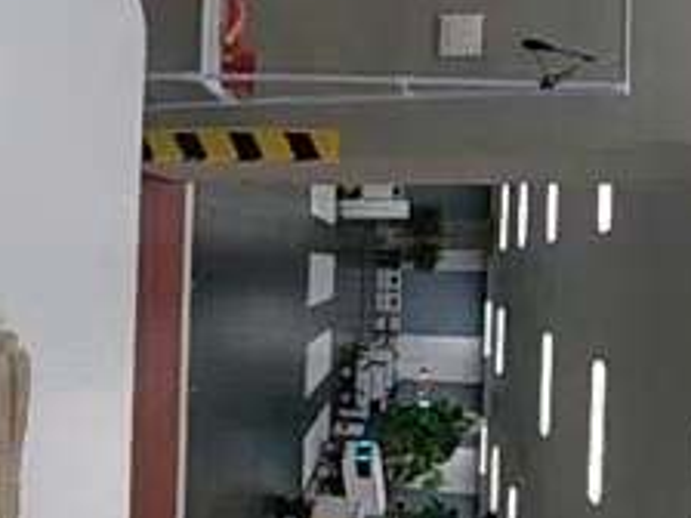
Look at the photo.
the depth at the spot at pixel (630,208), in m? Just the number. 5.62
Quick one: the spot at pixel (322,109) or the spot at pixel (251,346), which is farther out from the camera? spot at pixel (251,346)
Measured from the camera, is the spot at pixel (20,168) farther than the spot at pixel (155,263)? No.
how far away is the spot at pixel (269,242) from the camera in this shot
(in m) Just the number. 5.07
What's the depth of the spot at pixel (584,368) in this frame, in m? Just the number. 6.83
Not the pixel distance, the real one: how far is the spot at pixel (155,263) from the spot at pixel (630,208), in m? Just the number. 4.13
